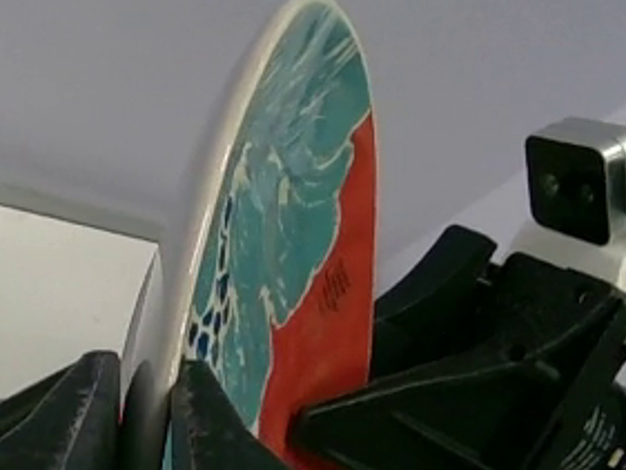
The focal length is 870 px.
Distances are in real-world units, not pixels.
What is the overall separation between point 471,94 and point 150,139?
304mm

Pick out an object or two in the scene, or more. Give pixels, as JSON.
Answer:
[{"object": "plate", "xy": [290, 219]}]

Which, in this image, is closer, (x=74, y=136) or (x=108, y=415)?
(x=108, y=415)

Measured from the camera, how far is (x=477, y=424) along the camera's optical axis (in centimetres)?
29.4

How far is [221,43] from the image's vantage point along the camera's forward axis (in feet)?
2.080

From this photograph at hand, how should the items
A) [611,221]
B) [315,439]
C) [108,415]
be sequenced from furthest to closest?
1. [611,221]
2. [315,439]
3. [108,415]

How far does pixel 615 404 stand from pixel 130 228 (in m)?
0.510

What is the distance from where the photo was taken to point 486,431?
0.969 feet

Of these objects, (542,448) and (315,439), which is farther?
(542,448)

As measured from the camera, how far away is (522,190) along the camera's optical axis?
101.6 cm

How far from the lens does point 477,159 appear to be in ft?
3.116

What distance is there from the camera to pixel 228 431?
106 millimetres

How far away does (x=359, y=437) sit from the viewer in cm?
27.9

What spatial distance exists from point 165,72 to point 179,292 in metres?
0.522

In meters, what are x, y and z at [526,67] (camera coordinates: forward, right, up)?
(0.821, 0.187, 0.148)

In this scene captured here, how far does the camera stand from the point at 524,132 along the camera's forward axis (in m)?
0.935

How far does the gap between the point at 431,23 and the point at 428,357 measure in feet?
1.408

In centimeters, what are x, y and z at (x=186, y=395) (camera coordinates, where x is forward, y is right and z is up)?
(11.9, -1.8, -2.2)
